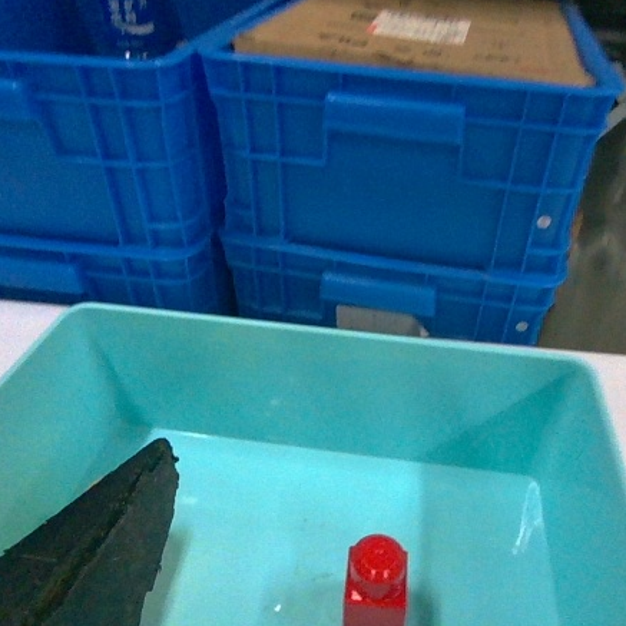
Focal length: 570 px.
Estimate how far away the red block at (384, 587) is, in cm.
28.0
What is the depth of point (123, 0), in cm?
67.6
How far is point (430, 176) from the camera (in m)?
0.460
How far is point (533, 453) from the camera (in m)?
0.370
